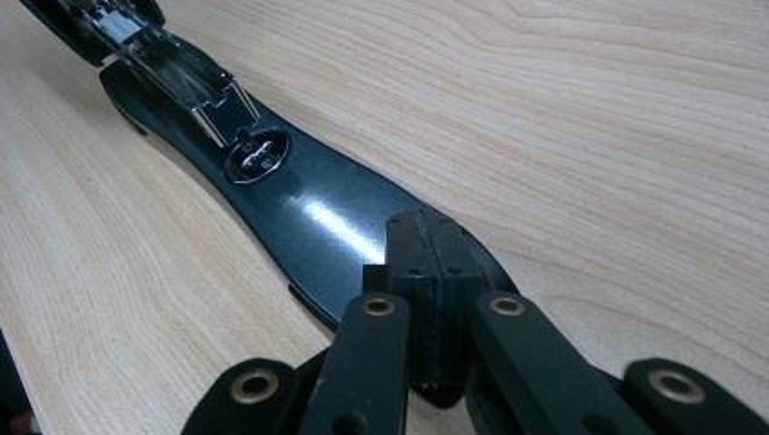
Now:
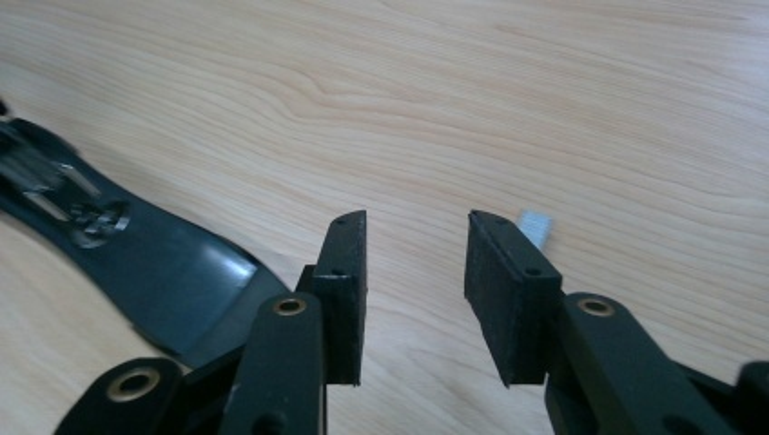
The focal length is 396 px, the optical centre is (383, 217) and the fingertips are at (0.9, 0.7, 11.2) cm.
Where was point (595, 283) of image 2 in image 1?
out of view
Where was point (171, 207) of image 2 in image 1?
[333, 143]
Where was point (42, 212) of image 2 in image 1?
[199, 134]
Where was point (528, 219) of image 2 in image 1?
out of view
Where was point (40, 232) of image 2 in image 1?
[189, 160]
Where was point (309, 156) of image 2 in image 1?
[503, 93]
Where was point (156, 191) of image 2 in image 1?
[312, 123]
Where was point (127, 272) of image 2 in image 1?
[286, 218]
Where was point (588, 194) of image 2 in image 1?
out of view
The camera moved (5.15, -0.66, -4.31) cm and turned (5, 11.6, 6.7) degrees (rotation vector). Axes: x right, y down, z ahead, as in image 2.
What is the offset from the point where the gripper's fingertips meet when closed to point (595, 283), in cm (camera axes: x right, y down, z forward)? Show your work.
In image 1: out of view, so can't triangulate
Depth: about 15.9 cm
Right of the camera = (x - centre x) * depth / focal length = (595 - 383) * 15.9 / 396 = 8.5 cm
Down from the camera = (y - centre y) * depth / focal length = (283 - 217) * 15.9 / 396 = 2.7 cm
Offset = (right, down, depth) - fingertips = (8.5, 2.7, 15.9) - (0.9, 0.7, 11.2) = (7.6, 2.0, 4.7) cm
Between the fingers? no
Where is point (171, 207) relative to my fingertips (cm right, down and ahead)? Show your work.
In image 1: (333, 143)
Lens distortion: small
Without the rotation = (333, 143) rotated by (-5, -11.6, -6.7) degrees = (243, 187)
Shift in x = 243 - 171 = 72 px
Pixels from centre = 243 - 383 = -140 px
Depth = (focal length * move right - pixels from centre * move ahead) / shift = (396 * 5.15 - (-140) * (-4.31)) / 72 = (2039.4 - 603.4) / 72 = 1436 / 72 = 19.9 cm
Right of the camera = (x - centre x) * depth / focal length = (171 - 383) * 19.9 / 396 = -10.7 cm
Down from the camera = (y - centre y) * depth / focal length = (207 - 217) * 19.9 / 396 = -0.5 cm
Offset = (right, down, depth) - fingertips = (-10.7, -0.5, 19.9) - (0.9, 0.7, 11.2) = (-11.6, -1.2, 8.7) cm
Between the fingers? no
